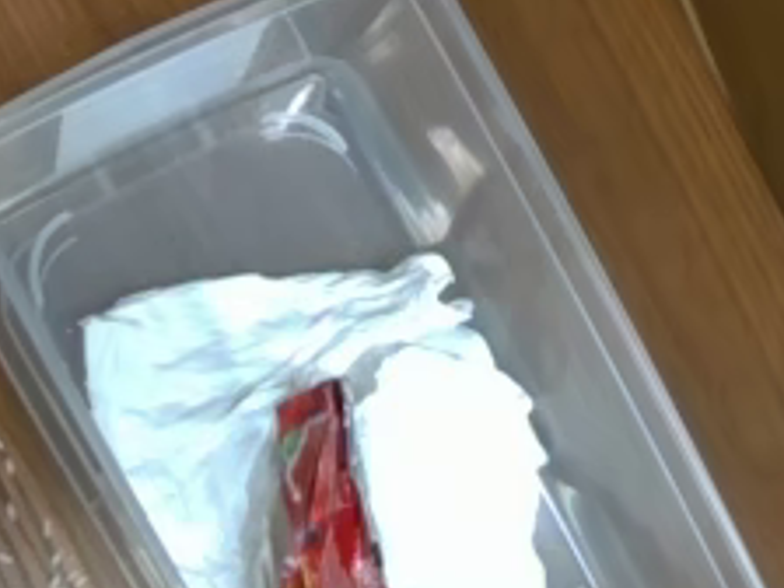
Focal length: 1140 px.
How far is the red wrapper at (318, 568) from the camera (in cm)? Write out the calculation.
Actual span ≈ 3.9 cm
Opposite edges: (277, 569), (378, 567)
Span in the image = √((378 - 277)² + (569 - 567)²) = 101 px
Depth = focal length · actual span / span in the image = 1140 · 3.9 / 101 = 44.0 cm
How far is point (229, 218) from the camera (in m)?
0.468
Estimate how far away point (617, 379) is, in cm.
41.8
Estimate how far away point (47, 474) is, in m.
0.439
